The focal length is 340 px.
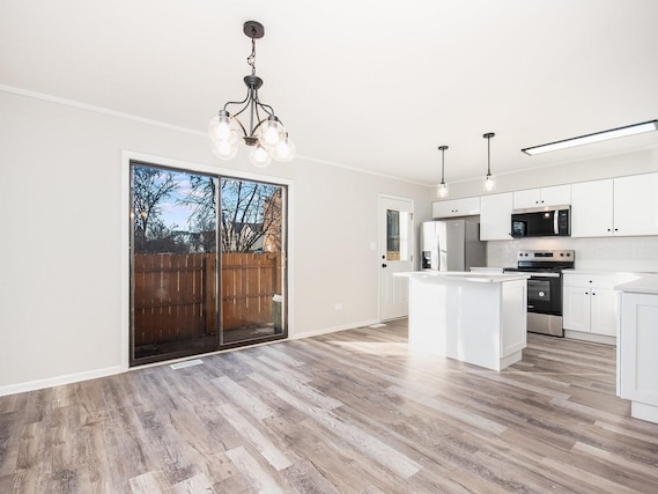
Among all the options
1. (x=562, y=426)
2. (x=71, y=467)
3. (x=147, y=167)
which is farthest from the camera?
(x=147, y=167)

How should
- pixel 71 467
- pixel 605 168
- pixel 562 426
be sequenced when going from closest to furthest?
pixel 71 467
pixel 562 426
pixel 605 168

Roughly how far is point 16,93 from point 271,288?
3074 mm

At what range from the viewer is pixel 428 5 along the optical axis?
1.80 m

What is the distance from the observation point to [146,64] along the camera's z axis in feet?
7.90

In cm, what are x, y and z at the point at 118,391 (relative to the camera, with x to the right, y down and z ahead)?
(-173, 119, 281)

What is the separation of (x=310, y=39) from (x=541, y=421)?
9.55ft

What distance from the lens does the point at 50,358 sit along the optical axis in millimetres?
2909

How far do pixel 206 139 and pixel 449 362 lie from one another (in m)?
3.54

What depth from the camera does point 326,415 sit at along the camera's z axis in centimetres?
239

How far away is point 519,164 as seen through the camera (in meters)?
4.96

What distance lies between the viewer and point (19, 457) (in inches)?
76.4

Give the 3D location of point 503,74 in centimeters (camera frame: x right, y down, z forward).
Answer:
(129, -127, 249)

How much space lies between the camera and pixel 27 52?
2.28m

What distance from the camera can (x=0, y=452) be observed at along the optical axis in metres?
1.98

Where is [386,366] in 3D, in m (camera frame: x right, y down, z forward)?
(0.59, 1.20, 3.41)

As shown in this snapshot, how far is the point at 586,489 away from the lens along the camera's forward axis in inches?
63.6

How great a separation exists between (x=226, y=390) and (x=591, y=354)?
3928 millimetres

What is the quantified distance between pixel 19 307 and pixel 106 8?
2.38 metres

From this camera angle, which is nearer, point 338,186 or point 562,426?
point 562,426

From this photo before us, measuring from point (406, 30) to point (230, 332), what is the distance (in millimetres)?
3685

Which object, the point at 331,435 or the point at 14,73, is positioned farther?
the point at 14,73

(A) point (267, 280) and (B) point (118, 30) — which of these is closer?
(B) point (118, 30)
